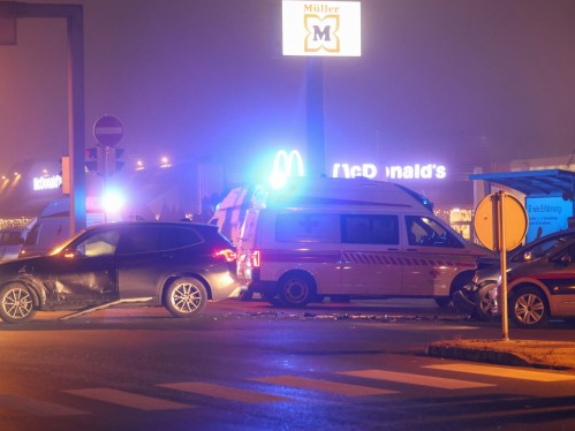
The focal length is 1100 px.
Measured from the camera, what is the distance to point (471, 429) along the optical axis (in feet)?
27.7

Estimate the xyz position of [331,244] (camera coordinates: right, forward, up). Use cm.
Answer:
(88, 2212, -59)

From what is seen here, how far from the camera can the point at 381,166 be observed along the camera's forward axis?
75.2 m

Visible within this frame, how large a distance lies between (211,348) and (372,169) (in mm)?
58569

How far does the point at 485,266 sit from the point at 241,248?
502 centimetres

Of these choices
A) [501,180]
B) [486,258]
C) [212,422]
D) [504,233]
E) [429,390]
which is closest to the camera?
[212,422]

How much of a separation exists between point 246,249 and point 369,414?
528 inches

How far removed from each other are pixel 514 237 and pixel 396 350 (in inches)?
82.6

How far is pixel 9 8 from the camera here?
2255 cm

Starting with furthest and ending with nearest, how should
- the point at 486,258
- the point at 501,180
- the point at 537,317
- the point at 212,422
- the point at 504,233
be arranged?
the point at 501,180 → the point at 486,258 → the point at 537,317 → the point at 504,233 → the point at 212,422

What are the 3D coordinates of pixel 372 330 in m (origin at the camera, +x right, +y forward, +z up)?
(1.36, 17.45, -1.82)

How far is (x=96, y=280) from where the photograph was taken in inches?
750

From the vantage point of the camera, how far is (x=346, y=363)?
504 inches

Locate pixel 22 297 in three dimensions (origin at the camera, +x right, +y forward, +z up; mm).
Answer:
(-4488, 18588, -1395)

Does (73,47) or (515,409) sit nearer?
(515,409)

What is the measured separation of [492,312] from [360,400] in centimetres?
1000

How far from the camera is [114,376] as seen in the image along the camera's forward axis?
457 inches

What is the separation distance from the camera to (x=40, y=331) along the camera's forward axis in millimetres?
17162

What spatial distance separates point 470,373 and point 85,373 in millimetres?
4145

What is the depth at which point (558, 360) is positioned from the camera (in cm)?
1234

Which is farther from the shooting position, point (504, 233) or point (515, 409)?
point (504, 233)

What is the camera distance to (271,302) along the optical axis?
76.4 feet

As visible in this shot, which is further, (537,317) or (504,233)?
(537,317)
